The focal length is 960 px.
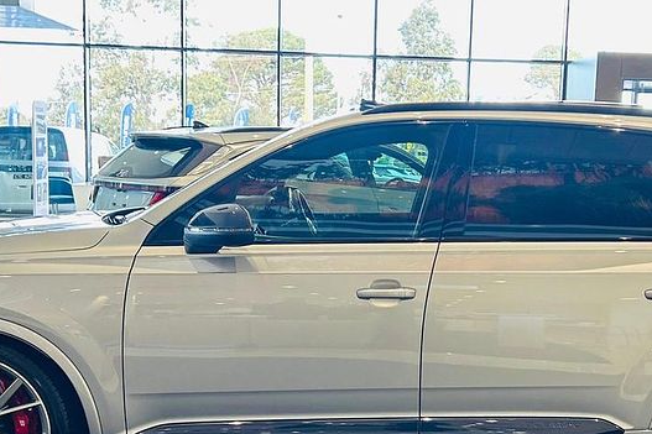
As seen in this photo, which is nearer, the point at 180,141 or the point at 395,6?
the point at 180,141

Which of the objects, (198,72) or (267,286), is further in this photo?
(198,72)

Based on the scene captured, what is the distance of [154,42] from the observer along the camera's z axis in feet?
56.7

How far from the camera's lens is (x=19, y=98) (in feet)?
57.5

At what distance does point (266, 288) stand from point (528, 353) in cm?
91

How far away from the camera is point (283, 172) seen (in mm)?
3439

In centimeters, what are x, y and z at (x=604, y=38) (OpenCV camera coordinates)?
(499, -318, 1706)

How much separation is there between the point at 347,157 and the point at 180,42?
14267 millimetres

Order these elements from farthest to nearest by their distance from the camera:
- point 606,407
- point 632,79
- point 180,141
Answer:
point 632,79
point 180,141
point 606,407

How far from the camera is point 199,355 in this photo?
326 centimetres

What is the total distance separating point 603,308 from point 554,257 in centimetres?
23

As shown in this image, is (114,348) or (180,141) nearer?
(114,348)

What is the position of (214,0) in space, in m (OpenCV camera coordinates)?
(-1.92, -3.76, 17.22)

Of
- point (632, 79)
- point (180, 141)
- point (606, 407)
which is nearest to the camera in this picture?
point (606, 407)

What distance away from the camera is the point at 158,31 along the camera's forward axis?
17.2 metres

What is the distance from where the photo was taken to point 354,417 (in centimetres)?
323

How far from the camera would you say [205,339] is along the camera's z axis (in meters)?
3.26

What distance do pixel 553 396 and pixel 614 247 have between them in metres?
0.54

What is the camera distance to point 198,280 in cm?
328

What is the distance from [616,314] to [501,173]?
63cm

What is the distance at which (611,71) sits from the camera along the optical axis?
16.3 metres

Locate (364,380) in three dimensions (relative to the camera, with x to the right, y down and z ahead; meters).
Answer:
(0.13, 0.55, 3.21)

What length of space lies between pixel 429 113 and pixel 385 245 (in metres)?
0.52
